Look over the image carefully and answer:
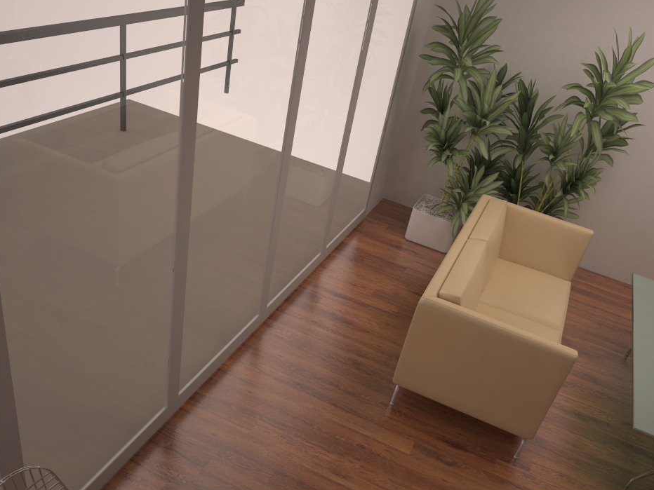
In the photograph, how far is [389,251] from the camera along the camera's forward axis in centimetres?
543

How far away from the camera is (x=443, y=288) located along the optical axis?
344cm

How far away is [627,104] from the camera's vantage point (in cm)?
437

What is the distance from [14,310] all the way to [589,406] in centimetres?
358

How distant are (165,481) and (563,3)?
4.61 meters

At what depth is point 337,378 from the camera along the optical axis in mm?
3854

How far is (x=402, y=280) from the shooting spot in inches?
198

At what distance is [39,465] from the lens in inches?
91.8

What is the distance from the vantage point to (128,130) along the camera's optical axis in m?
2.18

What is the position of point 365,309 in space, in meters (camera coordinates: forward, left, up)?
(4.58, -0.29, -0.48)

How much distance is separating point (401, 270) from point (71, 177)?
3525 mm

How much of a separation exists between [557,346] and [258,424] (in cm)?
166

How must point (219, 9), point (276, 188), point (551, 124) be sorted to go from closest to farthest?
1. point (219, 9)
2. point (276, 188)
3. point (551, 124)

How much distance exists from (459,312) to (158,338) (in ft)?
5.14

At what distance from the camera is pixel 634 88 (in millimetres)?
4552

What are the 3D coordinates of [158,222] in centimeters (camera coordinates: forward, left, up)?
(255, 69, 9)

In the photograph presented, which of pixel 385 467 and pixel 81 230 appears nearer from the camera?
pixel 81 230

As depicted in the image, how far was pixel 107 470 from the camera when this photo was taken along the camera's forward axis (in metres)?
2.83

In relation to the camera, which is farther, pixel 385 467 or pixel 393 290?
pixel 393 290

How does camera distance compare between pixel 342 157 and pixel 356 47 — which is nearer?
pixel 356 47

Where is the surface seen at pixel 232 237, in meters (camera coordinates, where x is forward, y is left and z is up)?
(3.28, 0.50, 0.04)

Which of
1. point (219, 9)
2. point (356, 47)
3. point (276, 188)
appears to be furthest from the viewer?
point (356, 47)

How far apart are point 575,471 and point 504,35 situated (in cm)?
359
